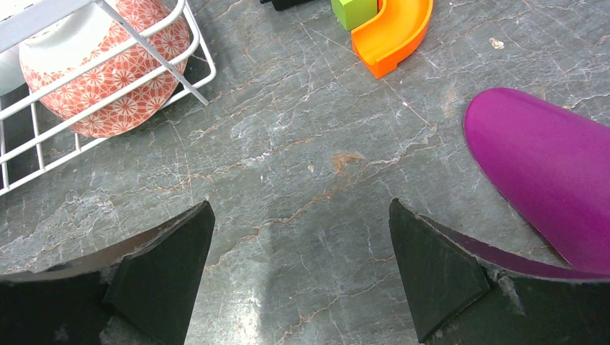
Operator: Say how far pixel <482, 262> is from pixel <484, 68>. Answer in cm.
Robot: ~16.4 cm.
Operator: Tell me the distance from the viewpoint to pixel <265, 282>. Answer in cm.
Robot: ~18.1 cm.
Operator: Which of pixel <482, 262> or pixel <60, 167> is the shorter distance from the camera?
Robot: Pixel <482, 262>.
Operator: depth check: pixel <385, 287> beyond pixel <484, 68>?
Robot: No.
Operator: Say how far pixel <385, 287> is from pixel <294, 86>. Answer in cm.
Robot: ~14.5 cm.
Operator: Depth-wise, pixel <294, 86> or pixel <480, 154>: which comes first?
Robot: Pixel <480, 154>.
